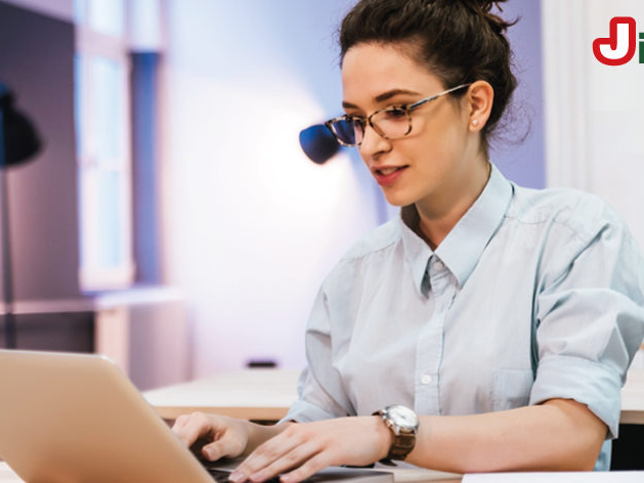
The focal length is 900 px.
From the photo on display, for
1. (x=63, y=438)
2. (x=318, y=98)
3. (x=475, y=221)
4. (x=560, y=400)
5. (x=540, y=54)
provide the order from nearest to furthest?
(x=63, y=438) < (x=560, y=400) < (x=475, y=221) < (x=540, y=54) < (x=318, y=98)

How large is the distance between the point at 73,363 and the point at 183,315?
505 cm

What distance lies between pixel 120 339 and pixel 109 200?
98 cm

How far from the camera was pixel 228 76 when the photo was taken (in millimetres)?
5728

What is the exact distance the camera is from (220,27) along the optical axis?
18.9 feet

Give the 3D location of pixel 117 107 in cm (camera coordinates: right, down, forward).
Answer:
(-132, -86, 577)

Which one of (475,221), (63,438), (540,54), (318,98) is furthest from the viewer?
(318,98)

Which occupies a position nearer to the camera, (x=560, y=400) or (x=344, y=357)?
(x=560, y=400)

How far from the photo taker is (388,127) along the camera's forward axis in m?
1.28

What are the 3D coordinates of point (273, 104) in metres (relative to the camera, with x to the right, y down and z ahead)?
(-0.30, -0.84, 5.57)

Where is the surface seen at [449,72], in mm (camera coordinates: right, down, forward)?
(184, -244, 1311)

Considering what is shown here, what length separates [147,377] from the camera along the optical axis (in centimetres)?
553

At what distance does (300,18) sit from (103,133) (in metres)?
1.42

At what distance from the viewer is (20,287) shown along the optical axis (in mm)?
4595

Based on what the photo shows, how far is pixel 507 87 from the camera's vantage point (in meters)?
1.43

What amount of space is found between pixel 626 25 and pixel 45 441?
12.9 ft

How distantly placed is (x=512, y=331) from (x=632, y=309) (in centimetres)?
16

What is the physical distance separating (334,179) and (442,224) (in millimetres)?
4008

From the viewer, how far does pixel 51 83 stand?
4859mm

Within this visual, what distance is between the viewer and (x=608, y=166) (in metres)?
4.17

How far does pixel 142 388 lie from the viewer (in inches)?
218

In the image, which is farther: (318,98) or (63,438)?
(318,98)

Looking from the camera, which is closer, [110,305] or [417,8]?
[417,8]
